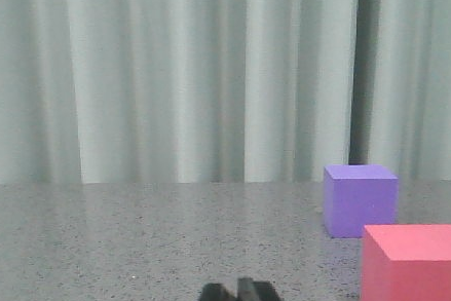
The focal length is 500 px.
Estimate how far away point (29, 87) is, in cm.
71.4
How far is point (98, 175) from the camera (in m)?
0.721
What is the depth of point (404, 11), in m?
0.662
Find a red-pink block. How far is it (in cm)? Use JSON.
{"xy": [426, 275], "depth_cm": 29.1}
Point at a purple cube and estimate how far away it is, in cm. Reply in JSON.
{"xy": [361, 193], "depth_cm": 48.2}
